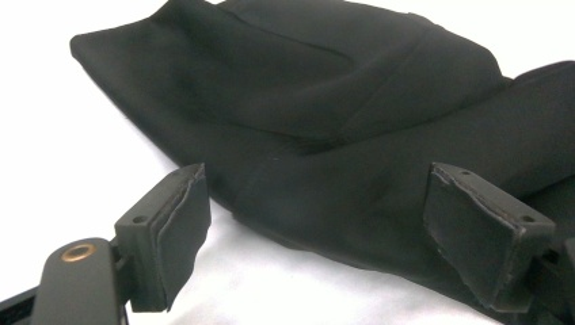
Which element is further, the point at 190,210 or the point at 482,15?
the point at 482,15

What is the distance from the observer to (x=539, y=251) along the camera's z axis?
2.57 inches

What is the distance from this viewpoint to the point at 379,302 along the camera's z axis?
0.14 metres

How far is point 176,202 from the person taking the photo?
3.04 inches

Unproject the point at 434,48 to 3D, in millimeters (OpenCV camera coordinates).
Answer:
(106, -83, 211)

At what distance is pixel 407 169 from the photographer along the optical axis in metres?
0.17

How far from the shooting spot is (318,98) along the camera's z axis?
0.606 ft

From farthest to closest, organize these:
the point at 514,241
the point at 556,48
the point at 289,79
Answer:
1. the point at 556,48
2. the point at 289,79
3. the point at 514,241

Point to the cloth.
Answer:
[305,102]

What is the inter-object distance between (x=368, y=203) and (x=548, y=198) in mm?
114

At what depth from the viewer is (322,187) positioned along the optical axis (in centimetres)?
15.9

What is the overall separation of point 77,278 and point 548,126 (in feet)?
0.83

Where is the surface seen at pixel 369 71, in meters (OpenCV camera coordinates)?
(0.055, -0.062, 0.198)

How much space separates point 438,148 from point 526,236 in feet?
0.41

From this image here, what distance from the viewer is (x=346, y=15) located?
22.2cm

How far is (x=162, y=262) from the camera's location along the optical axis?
0.07 metres

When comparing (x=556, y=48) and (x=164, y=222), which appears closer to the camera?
(x=164, y=222)

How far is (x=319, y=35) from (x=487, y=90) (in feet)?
0.41
